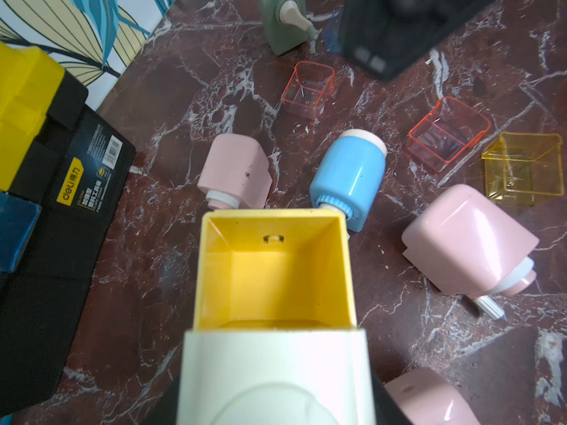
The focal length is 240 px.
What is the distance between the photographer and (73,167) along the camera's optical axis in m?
0.28

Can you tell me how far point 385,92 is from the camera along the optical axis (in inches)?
12.69

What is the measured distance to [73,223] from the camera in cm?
28.5

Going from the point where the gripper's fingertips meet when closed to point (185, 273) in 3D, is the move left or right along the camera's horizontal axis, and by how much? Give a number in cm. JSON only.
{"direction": "left", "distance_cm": 12.0}

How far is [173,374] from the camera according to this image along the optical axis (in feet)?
0.86

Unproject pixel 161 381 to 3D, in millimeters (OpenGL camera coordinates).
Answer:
(-136, -177, -262)

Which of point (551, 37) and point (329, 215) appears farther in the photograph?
point (551, 37)

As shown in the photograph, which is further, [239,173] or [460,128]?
[460,128]

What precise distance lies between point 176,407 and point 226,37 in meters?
0.50

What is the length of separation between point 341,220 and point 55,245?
0.34 meters

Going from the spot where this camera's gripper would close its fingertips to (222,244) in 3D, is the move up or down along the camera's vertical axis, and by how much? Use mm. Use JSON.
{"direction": "up", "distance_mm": 38}

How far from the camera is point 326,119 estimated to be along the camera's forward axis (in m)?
0.33

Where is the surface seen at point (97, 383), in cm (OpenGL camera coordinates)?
(-22.0, -18.9, -27.4)

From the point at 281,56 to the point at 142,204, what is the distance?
0.30m

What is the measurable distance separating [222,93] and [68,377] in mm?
417

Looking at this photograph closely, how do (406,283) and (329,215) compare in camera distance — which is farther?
(406,283)

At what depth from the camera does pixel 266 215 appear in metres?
0.08

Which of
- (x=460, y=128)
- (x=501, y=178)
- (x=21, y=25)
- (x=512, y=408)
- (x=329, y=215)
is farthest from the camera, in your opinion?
(x=21, y=25)

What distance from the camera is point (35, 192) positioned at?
23.6cm

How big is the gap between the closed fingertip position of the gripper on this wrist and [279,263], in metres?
0.03

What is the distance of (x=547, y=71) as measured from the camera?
28.9 cm

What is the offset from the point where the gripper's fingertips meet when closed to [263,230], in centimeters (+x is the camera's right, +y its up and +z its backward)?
(-0.4, 4.3, 0.3)

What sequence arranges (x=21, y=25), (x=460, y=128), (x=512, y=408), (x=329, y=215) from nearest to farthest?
(x=329, y=215) < (x=512, y=408) < (x=460, y=128) < (x=21, y=25)

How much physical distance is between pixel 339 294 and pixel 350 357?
22 mm

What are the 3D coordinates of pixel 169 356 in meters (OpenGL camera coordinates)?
(-0.130, -0.154, -0.269)

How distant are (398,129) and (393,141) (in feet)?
0.06

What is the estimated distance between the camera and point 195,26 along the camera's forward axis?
1.471 ft
